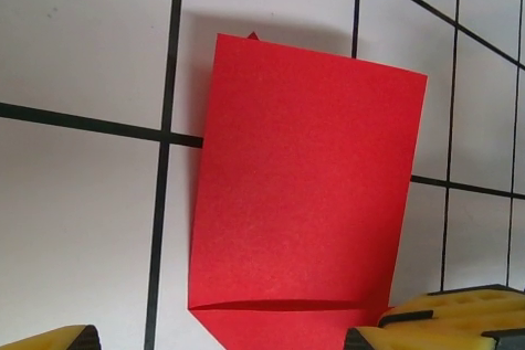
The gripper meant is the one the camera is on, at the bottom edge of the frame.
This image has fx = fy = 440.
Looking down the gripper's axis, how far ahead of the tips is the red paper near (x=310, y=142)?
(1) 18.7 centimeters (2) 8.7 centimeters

2

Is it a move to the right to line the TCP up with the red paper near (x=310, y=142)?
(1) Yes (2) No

1

